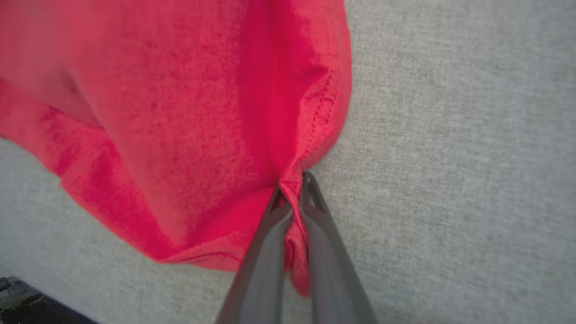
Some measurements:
Prompt: What distance separates the spot at pixel (x=373, y=238) from the spot at pixel (x=344, y=200) (cm)? Digits only.
Response: 1.8

Prompt: How far into the scene is the spot at pixel (x=344, y=200), counting from the camera (cm)? Digits only.
Response: 8.8

Prompt: Tell me how far into the scene the spot at pixel (x=425, y=42) sits, measured from the camera. (Unit: cm) Digits only.
Response: 9.5

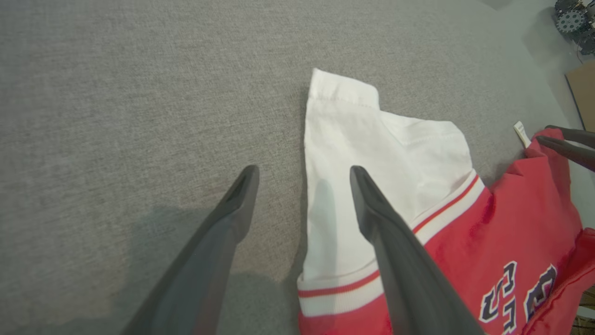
Prompt: What distance separates the spot at pixel (x=469, y=104) from the spot at pixel (x=482, y=112) (cm)? Digits only.
Response: 2.3

Prompt: How far into the scene is the spot at pixel (x=237, y=291), counting from the camera (cm)? Digits only.
Response: 10.9

Prompt: Tell me how far into the scene the spot at pixel (x=294, y=159) sits, measured from the camera. (Unit: cm) Digits only.
Response: 14.0

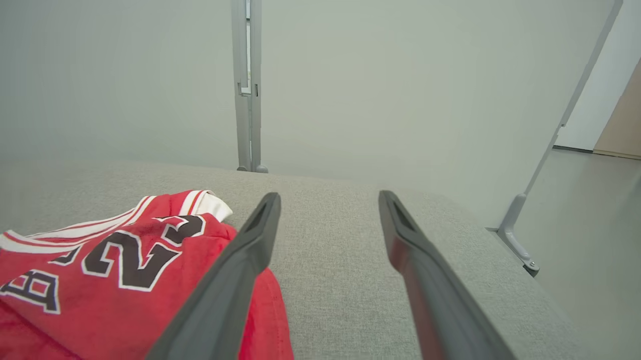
Prompt: What distance separates the spot at pixel (x=273, y=154) from the spot at pixel (x=300, y=286) (cm)? Digits only.
Response: 62.1

Prompt: How far into the scene is the spot at pixel (x=461, y=207), counting from the camera (cm)? Digits only.
Response: 49.6

Prompt: Tell me how far into the scene the spot at pixel (x=467, y=153) sits, measured from the camera. (Unit: cm) Digits only.
Response: 82.3

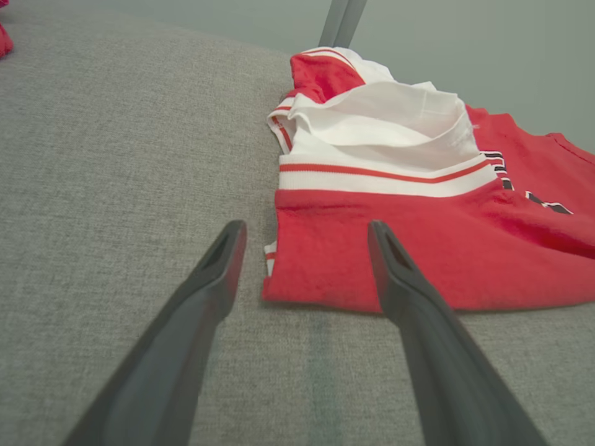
Prompt: What distance separates the spot at pixel (x=258, y=322) from the spot at pixel (x=61, y=173) (cm)? Digits only.
Response: 12.2

Prompt: How far into the scene is the spot at pixel (x=317, y=295), counting from the camera (cm)? Digits only.
Response: 13.2

Prompt: Tell me how far into the scene the spot at pixel (x=511, y=80) sits, measured from the camera. (Unit: cm) Digits only.
Response: 73.4

